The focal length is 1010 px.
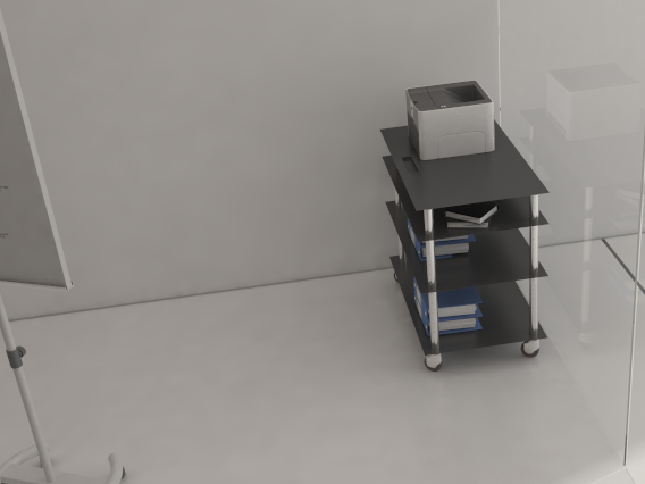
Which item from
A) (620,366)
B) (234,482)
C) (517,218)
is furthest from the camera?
(517,218)

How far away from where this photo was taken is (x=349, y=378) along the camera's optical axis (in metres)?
4.64

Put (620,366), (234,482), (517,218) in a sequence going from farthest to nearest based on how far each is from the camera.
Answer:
(517,218) → (234,482) → (620,366)

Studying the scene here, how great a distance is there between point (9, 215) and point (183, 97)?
1.75m

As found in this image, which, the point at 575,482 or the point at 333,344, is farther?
the point at 333,344

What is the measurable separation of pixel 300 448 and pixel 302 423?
0.57 ft

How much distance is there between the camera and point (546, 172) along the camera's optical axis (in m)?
4.47

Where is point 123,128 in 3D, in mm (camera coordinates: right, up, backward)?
(-986, 557, -5046)

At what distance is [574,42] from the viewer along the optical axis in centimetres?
388

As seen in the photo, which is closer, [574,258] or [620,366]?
[620,366]

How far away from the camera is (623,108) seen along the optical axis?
3.44 metres

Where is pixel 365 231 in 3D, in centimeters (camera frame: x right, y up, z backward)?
(23, 6, -543)

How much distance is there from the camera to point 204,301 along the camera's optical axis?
213 inches

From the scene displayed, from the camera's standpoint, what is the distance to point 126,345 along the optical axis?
16.7 feet

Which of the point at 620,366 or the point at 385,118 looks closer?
the point at 620,366

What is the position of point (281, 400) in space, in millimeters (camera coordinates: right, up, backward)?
(-188, -718, -4538)

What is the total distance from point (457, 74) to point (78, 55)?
6.07 feet

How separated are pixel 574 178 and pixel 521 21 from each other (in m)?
0.89

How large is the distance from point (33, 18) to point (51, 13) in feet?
0.29

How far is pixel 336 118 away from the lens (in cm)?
514

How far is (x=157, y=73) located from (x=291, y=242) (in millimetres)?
1139

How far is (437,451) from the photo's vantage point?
4.10 m

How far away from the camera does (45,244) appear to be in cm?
342
